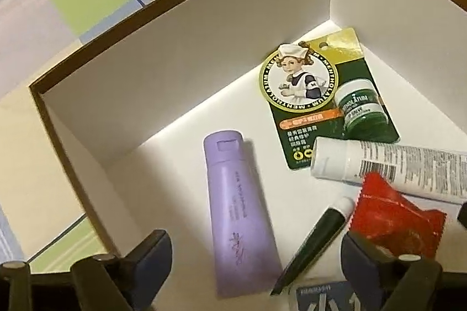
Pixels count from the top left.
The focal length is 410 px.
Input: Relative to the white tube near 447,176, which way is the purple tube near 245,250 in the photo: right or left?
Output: Left.
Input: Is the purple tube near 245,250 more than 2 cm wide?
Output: Yep.
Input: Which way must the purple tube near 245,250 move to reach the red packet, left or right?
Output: Right.
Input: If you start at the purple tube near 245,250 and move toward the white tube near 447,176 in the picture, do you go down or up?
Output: Up.
